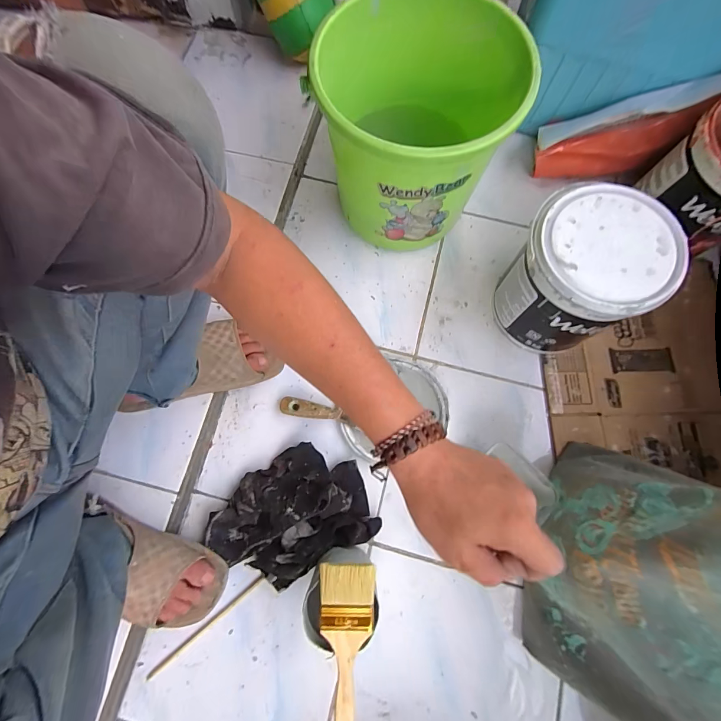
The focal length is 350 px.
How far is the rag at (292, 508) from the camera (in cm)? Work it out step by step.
Edges: (206, 547), (355, 461)
True size ≈ 25.3 cm
Apparent size = √((355 - 206)² + (547 - 461)²) = 172 px
Distance = focal length · true size / apparent size = 350 · 25.3 / 172 = 51.5 cm
